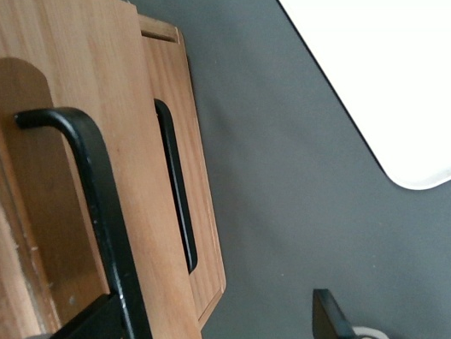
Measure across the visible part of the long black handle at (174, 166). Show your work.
True size ≈ 15.6 cm
Endpoints: (161, 100), (194, 267)
Apparent size = √((194 − 161)² + (267 − 100)²) = 170 px
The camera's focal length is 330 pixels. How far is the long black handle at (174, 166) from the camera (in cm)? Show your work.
Depth = focal length × true size / apparent size = 330 × 15.6 / 170 = 30.3 cm
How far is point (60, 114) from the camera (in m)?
0.137
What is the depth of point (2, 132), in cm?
13.5
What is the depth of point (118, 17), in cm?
21.1
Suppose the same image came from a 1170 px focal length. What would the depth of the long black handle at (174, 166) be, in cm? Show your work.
Depth = focal length × true size / apparent size = 1170 × 15.6 / 170 = 107.4 cm
